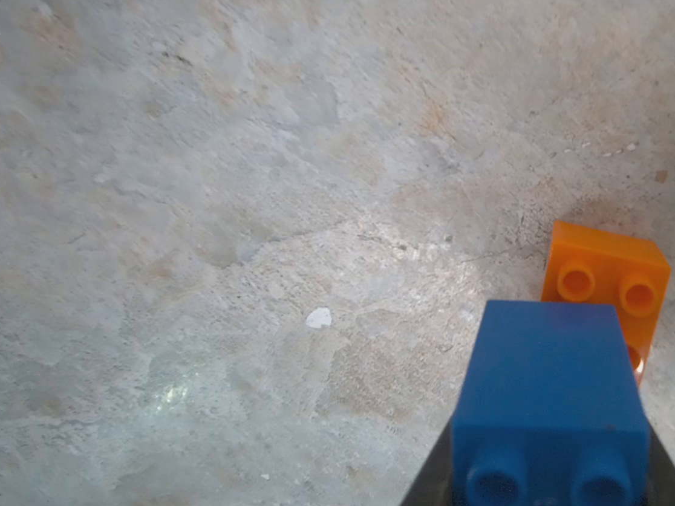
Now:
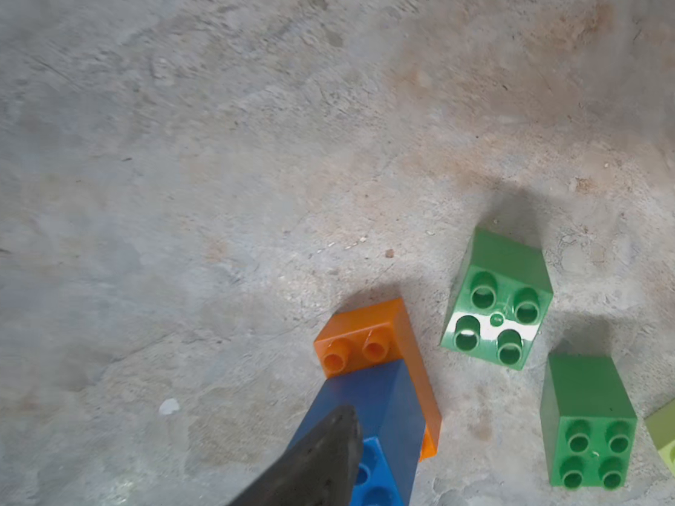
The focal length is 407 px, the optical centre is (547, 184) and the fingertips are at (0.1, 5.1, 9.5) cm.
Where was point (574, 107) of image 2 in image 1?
out of view
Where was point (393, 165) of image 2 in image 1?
out of view
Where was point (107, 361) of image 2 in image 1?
[264, 238]
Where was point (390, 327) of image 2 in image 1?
[665, 275]
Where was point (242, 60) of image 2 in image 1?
out of view
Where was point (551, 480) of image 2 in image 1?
out of view
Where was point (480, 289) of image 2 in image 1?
out of view
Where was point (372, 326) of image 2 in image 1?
[646, 261]
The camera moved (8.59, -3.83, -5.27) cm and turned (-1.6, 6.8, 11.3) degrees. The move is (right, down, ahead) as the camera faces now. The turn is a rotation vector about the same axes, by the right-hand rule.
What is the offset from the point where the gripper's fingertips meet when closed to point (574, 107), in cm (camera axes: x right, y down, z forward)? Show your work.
Same point in image 1: out of view, so can't triangulate
Depth ~ 17.0 cm
Right of the camera ~ 1.1 cm
Down from the camera ~ -3.0 cm
Offset = (right, down, depth) - fingertips = (1.1, -3.0, 17.0) - (0.1, 5.1, 9.5) = (1.0, -8.1, 7.5) cm
Between the fingers? no
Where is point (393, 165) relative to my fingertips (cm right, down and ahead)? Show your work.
Same point in image 1: out of view, so can't triangulate
Depth ~ 16.7 cm
Right of the camera = (x - centre x) * depth / focal length = (393 - 547) * 16.7 / 407 = -6.3 cm
Down from the camera = (y - centre y) * depth / focal length = (165 - 184) * 16.7 / 407 = -0.8 cm
Offset = (right, down, depth) - fingertips = (-6.3, -0.8, 16.7) - (0.1, 5.1, 9.5) = (-6.4, -5.9, 7.2) cm
Between the fingers? no
